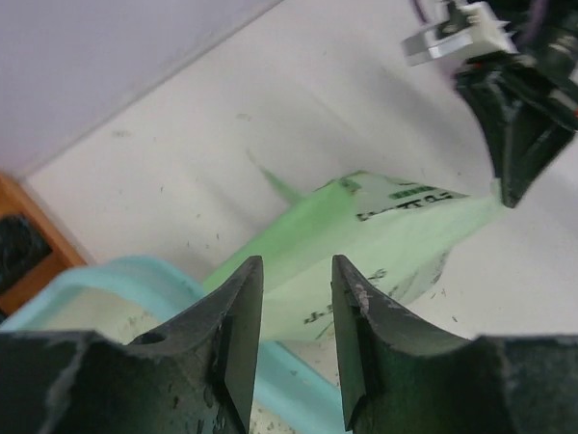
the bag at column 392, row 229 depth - 268 millimeters
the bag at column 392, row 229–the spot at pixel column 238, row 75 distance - 439 millimeters
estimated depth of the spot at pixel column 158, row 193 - 542 millimeters
